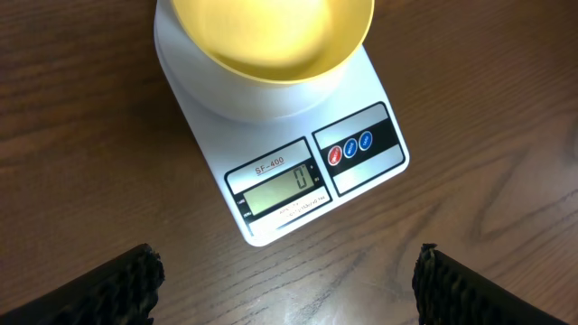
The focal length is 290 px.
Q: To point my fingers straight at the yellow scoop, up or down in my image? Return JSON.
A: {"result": "up"}
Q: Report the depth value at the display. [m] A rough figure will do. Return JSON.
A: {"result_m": 0.22}
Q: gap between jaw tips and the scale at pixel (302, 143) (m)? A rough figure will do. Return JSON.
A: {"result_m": 0.14}
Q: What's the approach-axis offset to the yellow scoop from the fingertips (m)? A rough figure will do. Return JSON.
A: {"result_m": 0.15}
